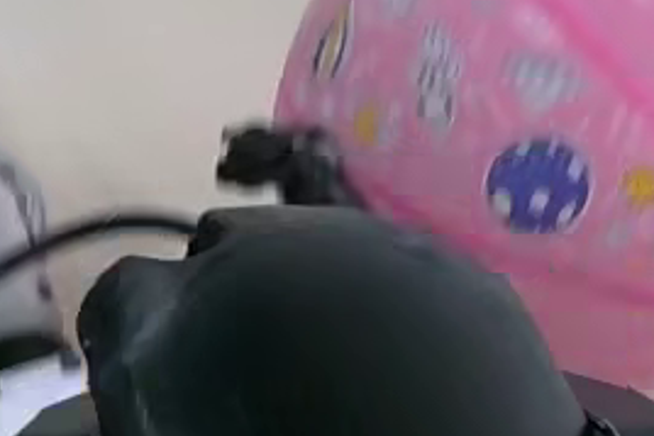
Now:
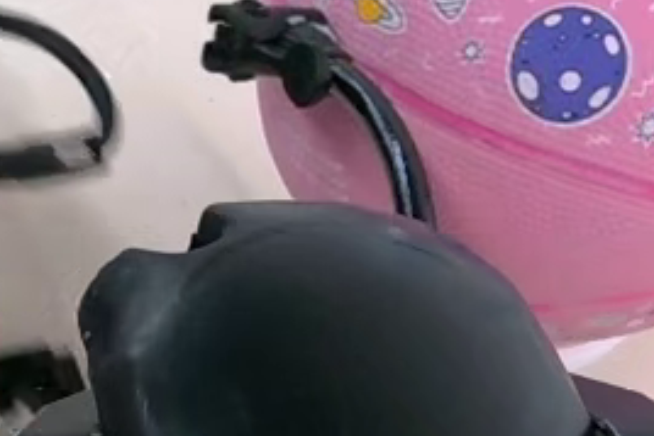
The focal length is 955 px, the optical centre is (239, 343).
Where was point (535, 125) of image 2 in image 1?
[511, 235]
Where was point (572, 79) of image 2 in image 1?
[541, 197]
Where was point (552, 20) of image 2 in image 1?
[523, 147]
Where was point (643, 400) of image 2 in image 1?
on the gripper
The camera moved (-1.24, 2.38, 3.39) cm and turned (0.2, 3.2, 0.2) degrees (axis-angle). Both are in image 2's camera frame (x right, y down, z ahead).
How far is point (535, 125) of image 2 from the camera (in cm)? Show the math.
Same point in image 1: (511, 235)
Lens distortion: small
Without the rotation = (511, 235) rotated by (-0.2, -3.2, -0.2) degrees = (454, 239)
Shift in y = 239 − 125 = 114 px
Pixels from centre = 239 − 343 = -104 px
Depth = (focal length × move down − pixels from centre × move ahead) ÷ shift = (955 × 2.38 − (-104) × 3.39) ÷ 114 = (2272.9 − (-352.56)) ÷ 114 = 2625.46 ÷ 114 = 23.0 cm
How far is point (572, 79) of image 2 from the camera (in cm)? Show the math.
Same point in image 1: (541, 197)
Lens distortion: small
Without the rotation = (541, 197) rotated by (-0.2, -3.2, -0.2) degrees = (483, 202)
Shift in y = 202 − 79 = 123 px
Pixels from centre = 202 − 343 = -141 px
Depth = (focal length × move down − pixels from centre × move ahead) ÷ shift = (955 × 2.38 − (-141) × 3.39) ÷ 123 = (2272.9 − (-477.99)) ÷ 123 = 2750.89 ÷ 123 = 22.4 cm
